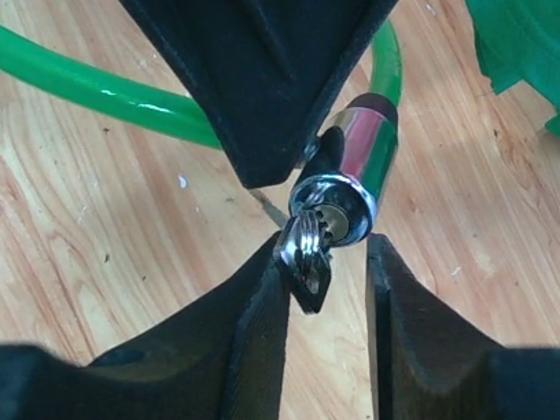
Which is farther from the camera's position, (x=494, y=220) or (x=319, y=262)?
(x=494, y=220)

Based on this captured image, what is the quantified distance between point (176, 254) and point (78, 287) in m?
0.04

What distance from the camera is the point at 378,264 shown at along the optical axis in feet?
0.38

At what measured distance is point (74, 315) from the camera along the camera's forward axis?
0.27 meters

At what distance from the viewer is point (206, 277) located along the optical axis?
11.71 inches

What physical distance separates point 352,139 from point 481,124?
0.28 metres

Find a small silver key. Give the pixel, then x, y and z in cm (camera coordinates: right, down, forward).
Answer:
[308, 257], at (0.7, 1.0, 13.0)

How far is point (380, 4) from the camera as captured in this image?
4.43 inches

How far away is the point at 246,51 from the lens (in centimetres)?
12.9

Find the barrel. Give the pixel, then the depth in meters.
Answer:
[352, 159], 0.142 meters

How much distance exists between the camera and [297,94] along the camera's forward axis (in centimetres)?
13.6

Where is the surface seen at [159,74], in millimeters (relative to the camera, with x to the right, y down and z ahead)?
(-60, -69, 305)

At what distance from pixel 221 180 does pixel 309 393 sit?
0.386 ft

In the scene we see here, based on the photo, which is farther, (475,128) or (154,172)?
(475,128)

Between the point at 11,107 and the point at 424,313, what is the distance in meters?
0.24

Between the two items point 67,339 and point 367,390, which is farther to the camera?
point 367,390

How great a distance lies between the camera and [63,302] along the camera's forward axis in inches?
10.64

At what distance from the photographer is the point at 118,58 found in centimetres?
29.8

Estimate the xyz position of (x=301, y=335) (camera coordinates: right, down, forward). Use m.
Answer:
(0.012, 0.065, 0.312)
